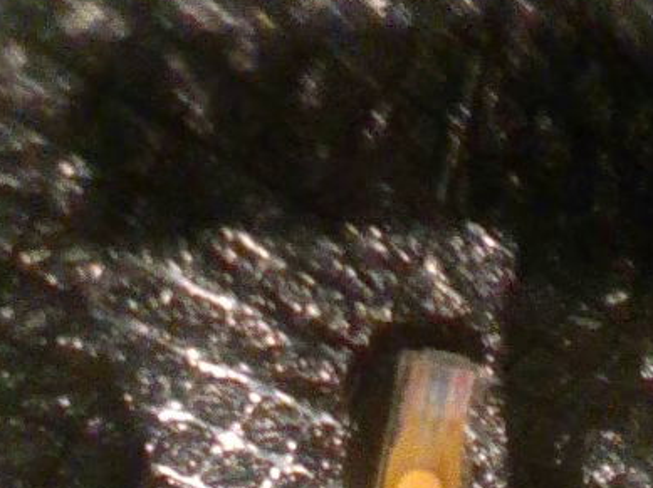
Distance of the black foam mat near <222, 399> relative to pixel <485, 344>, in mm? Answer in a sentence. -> That's roughly 37 mm.
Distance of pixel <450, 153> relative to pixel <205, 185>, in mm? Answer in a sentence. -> That's roughly 30 mm.
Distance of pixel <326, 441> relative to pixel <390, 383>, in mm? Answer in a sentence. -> That's roughly 13 mm.
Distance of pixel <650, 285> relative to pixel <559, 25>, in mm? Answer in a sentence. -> That's roughly 39 mm.
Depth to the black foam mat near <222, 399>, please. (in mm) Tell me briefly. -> About 140 mm from the camera.
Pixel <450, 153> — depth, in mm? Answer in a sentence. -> It's 126 mm away.
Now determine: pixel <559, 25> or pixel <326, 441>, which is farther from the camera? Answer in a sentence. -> Pixel <326, 441> is deeper.
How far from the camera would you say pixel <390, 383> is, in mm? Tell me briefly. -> Somewhere near 140 mm.
